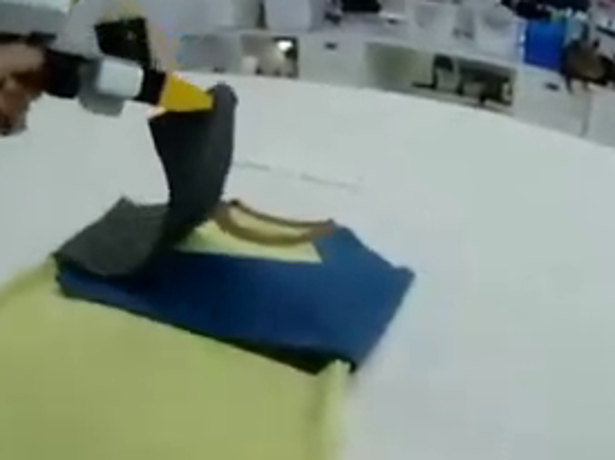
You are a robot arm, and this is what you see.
How far back from the lens is the yellow collar at (260, 228)?
[a] 20.2 inches [b] 32.9 inches [c] 53.7 inches
a
How far back from the lens is point (461, 304)?
[a] 22.8 inches [b] 32.1 inches [c] 16.1 inches [d] 11.4 inches
c
How far back from the lens is the white table at (560, 300)?
[a] 7.7 inches [b] 16.7 inches [c] 36.2 inches [d] 3.6 inches
b
How far back from the lens is point (81, 403)?
[a] 11.3 inches [b] 19.0 inches
a
How far back from the lens is point (215, 25)?
[a] 70.2 inches [b] 107.4 inches
b
How far back from the lens is point (103, 367)?
[a] 12.6 inches [b] 27.6 inches [c] 5.8 inches
a
